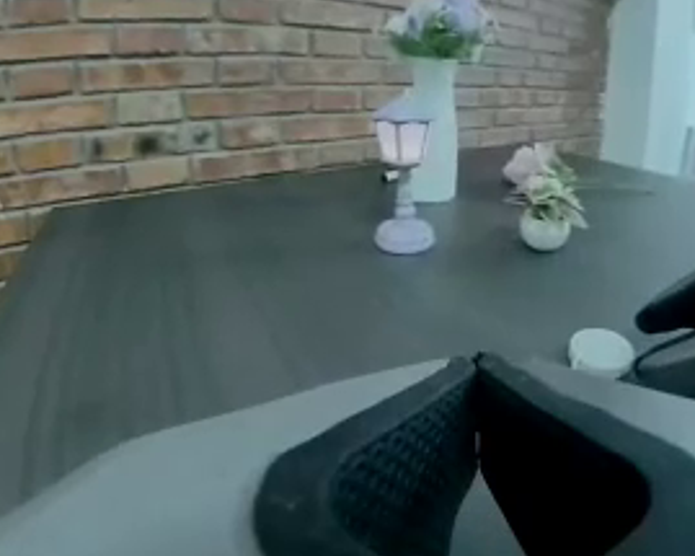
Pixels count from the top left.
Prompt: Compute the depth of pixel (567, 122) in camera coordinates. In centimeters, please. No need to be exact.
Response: 112

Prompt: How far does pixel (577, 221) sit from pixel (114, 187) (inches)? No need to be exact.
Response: 29

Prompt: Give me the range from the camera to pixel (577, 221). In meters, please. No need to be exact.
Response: 0.40

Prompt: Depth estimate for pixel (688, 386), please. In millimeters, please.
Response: 199

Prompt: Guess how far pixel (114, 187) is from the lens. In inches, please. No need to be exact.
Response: 27

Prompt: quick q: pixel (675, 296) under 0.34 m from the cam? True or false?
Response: true

